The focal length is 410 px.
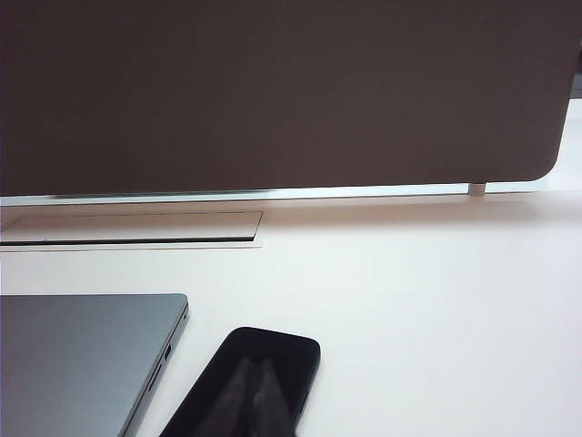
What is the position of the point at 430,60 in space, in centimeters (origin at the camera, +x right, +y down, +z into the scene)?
(17.2, -20.1, 53.3)

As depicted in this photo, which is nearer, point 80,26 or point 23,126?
point 80,26

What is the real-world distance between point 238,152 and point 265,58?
139 mm

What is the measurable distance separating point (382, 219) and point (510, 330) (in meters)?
0.24

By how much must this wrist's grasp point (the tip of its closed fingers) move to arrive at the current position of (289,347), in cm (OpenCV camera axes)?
(0.4, 6.8, 23.9)

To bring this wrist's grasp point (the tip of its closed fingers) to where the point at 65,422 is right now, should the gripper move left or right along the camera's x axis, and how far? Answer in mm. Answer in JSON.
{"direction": "left", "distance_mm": 141}

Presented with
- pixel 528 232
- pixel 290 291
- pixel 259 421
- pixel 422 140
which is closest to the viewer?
pixel 259 421

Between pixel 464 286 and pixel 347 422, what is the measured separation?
20.5cm

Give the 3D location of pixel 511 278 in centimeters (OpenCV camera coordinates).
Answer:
(22.2, 6.3, 42.9)

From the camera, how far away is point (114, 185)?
0.65 m

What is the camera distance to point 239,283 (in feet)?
1.46

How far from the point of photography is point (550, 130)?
57.1 centimetres

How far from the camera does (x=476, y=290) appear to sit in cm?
41.2

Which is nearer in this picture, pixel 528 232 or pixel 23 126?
pixel 528 232

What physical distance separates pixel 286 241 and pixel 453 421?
0.968ft

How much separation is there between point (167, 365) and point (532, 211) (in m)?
0.51

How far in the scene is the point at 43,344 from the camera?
34.1 cm

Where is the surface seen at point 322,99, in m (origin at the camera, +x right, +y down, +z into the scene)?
(0.036, -0.160, 0.566)

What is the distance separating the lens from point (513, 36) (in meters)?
0.51

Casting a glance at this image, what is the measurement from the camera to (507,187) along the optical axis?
0.66 metres

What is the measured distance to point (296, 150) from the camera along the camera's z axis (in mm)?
606

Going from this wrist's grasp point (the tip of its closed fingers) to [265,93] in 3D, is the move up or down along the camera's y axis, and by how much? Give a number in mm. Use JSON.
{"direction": "up", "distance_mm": 206}

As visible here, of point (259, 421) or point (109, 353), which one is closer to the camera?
point (259, 421)

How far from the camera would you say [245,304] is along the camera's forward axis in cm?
41.1

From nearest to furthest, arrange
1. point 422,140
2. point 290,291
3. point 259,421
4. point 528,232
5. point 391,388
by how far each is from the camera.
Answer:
point 259,421
point 391,388
point 290,291
point 528,232
point 422,140

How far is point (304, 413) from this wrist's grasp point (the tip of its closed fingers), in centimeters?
22.0

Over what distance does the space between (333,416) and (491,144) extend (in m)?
0.46
